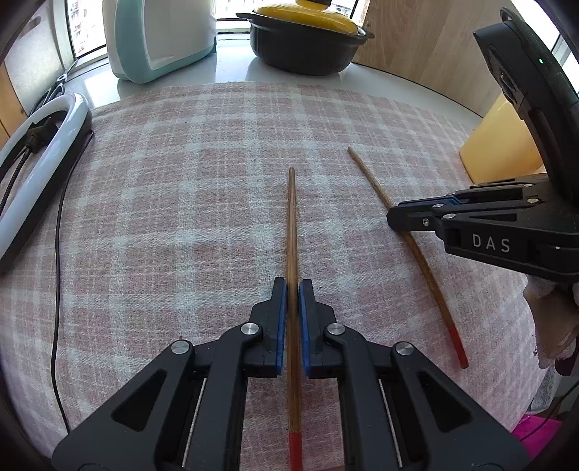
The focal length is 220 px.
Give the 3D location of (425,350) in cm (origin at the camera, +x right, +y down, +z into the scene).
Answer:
(9.8, 8.8, 12.1)

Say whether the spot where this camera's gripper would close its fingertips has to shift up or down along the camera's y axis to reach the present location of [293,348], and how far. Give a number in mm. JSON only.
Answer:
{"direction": "down", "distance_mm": 29}

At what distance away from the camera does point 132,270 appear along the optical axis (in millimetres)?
110

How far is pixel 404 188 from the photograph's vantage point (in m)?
0.180

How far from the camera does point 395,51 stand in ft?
0.930

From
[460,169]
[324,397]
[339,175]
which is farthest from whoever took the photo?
[460,169]

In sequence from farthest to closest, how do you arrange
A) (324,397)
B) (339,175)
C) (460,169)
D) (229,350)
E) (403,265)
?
(460,169), (339,175), (403,265), (324,397), (229,350)

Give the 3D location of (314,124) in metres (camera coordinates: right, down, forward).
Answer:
(0.023, -0.097, 0.193)

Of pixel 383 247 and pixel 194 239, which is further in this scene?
pixel 383 247

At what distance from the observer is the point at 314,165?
0.558 feet

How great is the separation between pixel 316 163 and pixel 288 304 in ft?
0.363

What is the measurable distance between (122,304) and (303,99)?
244 mm

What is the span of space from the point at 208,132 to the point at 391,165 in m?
0.167

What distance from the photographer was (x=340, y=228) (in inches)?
5.89

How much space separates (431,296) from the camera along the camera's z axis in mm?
140

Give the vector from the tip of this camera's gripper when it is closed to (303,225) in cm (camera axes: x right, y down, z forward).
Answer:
(0.9, -3.7, 1.5)

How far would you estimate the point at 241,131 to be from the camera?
0.172 meters

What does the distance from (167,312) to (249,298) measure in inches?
1.93

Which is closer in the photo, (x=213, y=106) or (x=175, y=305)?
(x=175, y=305)

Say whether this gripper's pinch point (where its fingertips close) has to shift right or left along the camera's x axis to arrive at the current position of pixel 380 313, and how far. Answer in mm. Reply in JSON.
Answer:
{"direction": "right", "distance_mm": 59}

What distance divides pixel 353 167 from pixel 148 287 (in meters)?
0.175

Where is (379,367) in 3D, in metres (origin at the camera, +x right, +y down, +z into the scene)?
(0.031, 0.049, 0.063)

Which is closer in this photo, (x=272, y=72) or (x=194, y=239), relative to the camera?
(x=194, y=239)

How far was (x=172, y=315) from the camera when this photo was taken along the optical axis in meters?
0.106

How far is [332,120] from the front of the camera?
0.202m

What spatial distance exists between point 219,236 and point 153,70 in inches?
8.71

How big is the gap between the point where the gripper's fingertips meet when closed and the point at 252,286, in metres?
0.023
